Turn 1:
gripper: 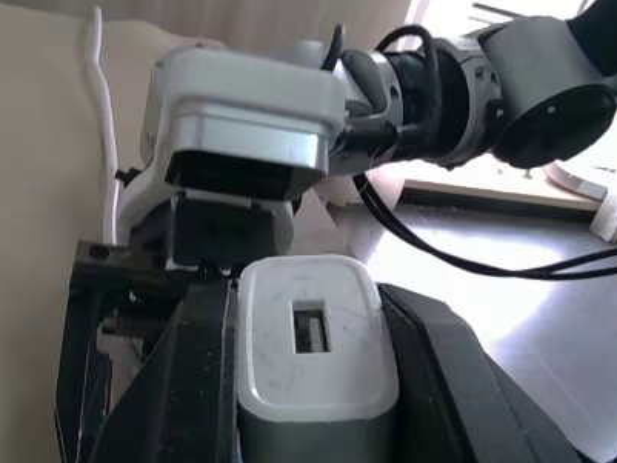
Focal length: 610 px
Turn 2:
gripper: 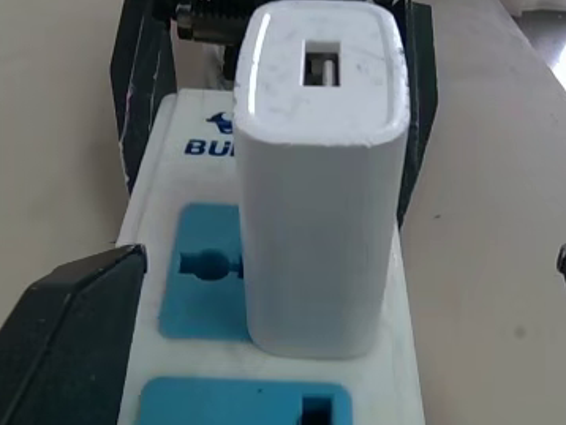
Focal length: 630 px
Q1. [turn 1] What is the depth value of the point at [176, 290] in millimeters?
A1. 185 millimetres.

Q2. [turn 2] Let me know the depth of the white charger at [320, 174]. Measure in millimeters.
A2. I'd say 87 millimetres.

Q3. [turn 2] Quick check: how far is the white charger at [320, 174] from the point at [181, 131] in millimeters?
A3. They're about 74 millimetres apart.

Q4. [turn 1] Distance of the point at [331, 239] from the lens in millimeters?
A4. I'd say 365 millimetres.

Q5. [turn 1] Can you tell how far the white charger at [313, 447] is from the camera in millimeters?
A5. 79 millimetres or so.

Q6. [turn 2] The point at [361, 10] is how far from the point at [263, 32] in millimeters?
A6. Around 19 millimetres.

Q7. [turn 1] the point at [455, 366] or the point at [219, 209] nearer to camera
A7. Going with the point at [455, 366].

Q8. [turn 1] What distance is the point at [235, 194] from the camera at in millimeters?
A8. I'd say 187 millimetres.

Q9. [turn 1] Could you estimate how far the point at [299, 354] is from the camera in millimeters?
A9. Close to 85 millimetres.

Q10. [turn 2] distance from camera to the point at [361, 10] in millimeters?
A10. It's about 111 millimetres away.

